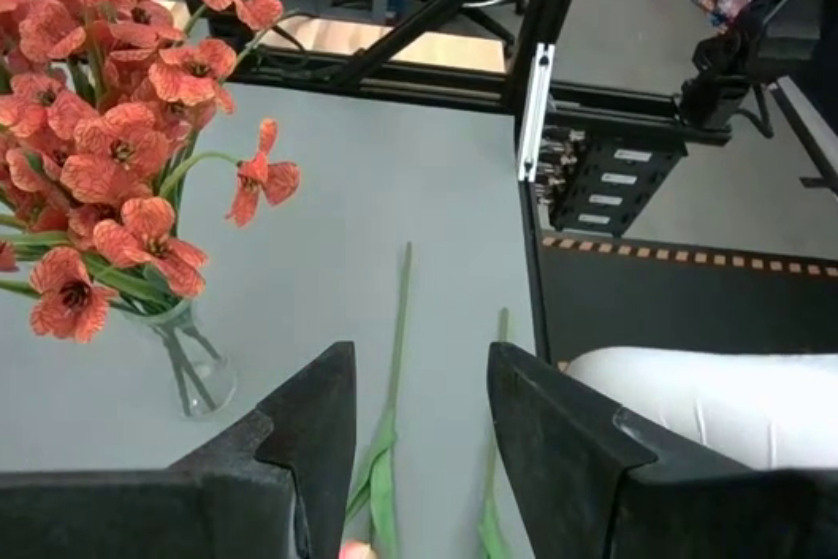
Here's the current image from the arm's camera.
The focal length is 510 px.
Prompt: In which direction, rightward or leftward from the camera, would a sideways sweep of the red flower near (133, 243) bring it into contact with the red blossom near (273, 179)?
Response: rightward

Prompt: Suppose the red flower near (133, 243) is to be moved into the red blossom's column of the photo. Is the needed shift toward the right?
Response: yes

